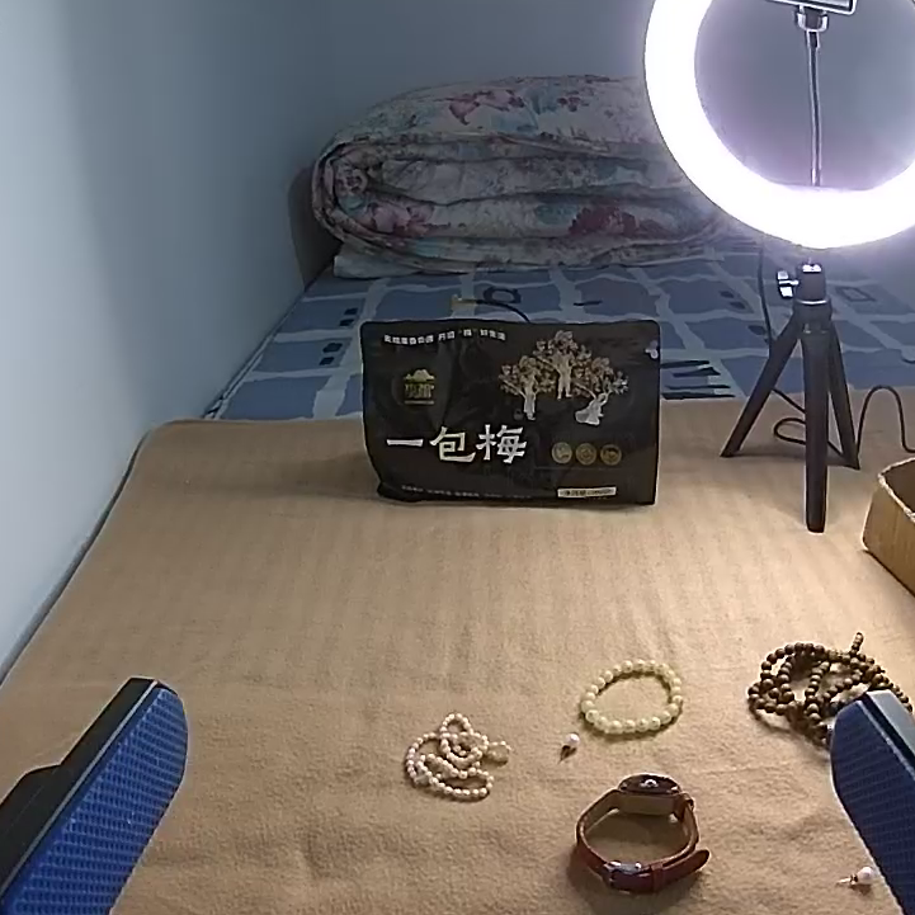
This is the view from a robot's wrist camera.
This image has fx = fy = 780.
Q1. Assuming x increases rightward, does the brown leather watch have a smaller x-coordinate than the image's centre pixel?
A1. No

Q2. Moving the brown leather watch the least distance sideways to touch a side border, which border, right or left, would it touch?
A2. Right

